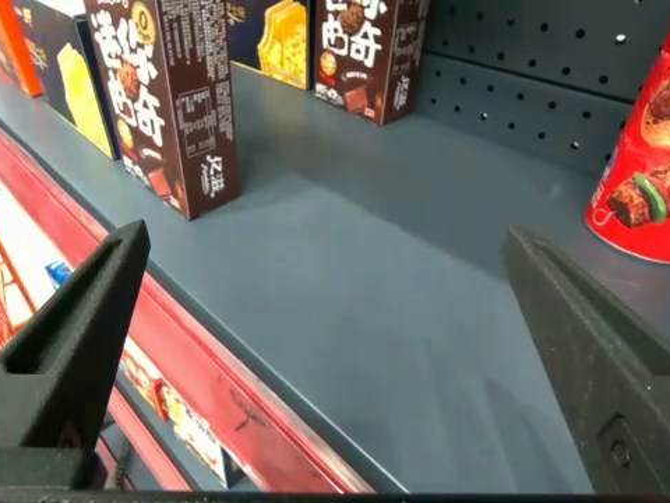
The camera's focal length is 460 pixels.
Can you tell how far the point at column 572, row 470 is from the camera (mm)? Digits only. 195
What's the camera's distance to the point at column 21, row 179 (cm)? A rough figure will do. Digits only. 37
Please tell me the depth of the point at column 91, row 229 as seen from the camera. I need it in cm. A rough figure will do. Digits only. 30
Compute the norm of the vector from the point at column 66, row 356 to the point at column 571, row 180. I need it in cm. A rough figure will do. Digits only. 37
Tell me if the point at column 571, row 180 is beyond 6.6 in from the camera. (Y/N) Y
